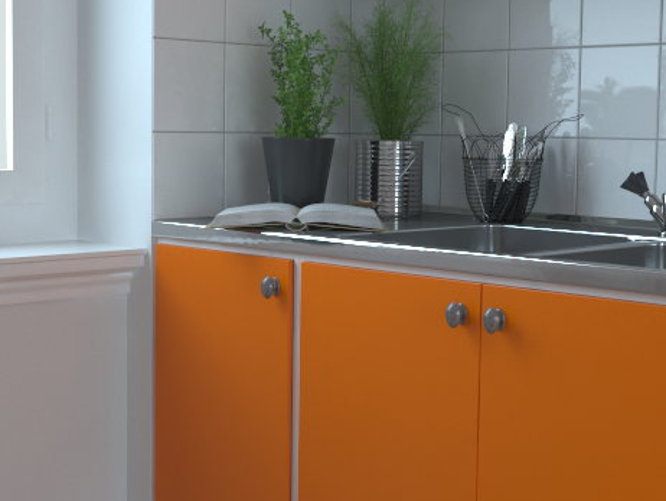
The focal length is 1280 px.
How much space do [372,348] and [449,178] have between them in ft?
2.72

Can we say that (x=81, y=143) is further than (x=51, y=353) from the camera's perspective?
Yes

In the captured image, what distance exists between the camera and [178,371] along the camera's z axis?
2.55 metres

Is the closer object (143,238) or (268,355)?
(268,355)

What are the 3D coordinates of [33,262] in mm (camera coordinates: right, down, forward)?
(-565, 22, 2423)

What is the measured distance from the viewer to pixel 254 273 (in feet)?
7.76

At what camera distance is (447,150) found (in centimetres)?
289

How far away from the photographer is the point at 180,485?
8.40ft

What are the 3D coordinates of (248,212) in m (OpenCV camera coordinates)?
(-0.15, -0.07, 2.35)

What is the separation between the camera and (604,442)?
1.84m

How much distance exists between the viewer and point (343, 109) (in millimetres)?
2931

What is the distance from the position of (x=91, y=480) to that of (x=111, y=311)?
13.7 inches

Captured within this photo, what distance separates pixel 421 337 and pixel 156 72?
850mm

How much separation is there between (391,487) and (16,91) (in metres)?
1.14

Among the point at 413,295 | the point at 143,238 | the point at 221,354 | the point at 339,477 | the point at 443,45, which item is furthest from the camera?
the point at 443,45

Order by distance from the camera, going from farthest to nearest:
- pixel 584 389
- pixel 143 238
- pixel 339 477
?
1. pixel 143 238
2. pixel 339 477
3. pixel 584 389

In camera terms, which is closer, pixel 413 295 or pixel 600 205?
pixel 413 295

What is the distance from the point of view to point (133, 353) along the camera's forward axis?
2.65 metres

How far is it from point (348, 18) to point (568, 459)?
1.37m

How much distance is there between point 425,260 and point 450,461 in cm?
32

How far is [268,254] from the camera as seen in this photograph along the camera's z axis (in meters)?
2.35

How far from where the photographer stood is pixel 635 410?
180 cm

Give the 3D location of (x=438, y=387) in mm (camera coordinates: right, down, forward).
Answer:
(171, 220, 2055)
